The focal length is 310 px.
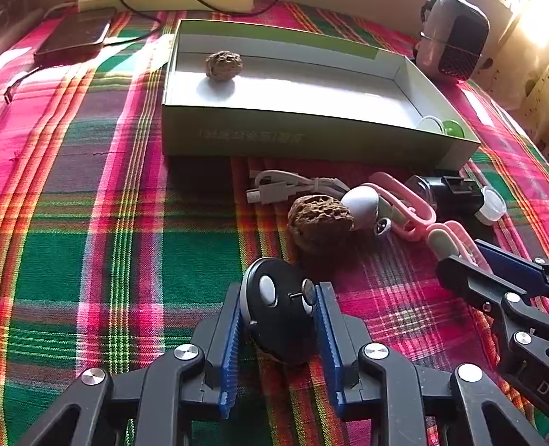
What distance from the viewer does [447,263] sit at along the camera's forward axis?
0.141 metres

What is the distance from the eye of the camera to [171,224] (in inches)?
5.79

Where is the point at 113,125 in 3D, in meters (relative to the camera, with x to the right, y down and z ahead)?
(-0.107, -0.064, 0.178)

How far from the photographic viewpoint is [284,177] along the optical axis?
0.533 feet

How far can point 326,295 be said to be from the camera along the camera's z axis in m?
0.106

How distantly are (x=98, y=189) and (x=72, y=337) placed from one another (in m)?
0.081

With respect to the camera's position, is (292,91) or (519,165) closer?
(292,91)

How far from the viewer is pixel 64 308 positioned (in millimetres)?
110

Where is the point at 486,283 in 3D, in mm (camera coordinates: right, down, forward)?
(100, 30, 122)

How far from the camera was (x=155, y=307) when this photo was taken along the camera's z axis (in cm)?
12.2

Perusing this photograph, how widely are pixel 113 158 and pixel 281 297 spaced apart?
12.9 cm

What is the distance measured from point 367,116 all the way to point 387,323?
17.9 cm

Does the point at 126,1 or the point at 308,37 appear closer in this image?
the point at 308,37

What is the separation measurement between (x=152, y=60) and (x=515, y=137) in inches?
19.23

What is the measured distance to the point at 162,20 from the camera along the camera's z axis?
308 mm

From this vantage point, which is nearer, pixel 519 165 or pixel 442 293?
pixel 442 293

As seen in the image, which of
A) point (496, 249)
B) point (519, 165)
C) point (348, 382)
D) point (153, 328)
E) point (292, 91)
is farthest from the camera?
point (519, 165)

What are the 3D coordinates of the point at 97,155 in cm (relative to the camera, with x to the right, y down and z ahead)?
(-10.6, -3.9, 16.2)

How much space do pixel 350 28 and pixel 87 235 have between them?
0.504 m

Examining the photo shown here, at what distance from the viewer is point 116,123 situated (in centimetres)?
18.0

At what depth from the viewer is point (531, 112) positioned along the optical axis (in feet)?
2.026

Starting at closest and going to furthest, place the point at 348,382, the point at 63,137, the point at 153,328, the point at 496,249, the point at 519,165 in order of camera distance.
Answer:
the point at 348,382 < the point at 153,328 < the point at 496,249 < the point at 63,137 < the point at 519,165

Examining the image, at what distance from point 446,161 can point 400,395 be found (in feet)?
0.706
